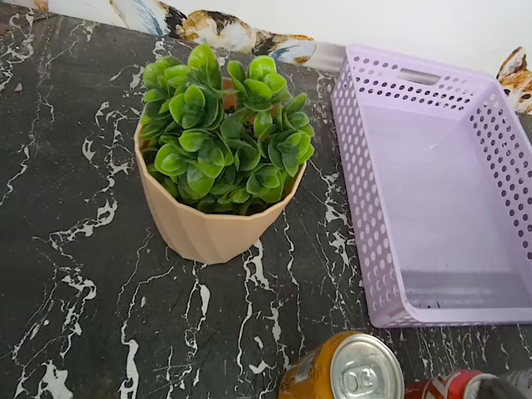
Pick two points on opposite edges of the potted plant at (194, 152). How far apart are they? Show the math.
Real size ≈ 13.0 cm
Edges: (135, 145), (305, 166)
Apparent size = √((305 - 135)² + (166 - 145)²) = 171 px
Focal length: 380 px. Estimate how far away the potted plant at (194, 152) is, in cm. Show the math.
Distance from the camera = focal length · real size / apparent size = 380 · 13.0 / 171 = 28.9 cm
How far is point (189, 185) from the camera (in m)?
0.288
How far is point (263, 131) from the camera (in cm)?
28.7
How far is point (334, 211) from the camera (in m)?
0.455
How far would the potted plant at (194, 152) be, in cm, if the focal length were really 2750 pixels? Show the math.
Distance from the camera = focal length · real size / apparent size = 2750 · 13.0 / 171 = 209.1 cm
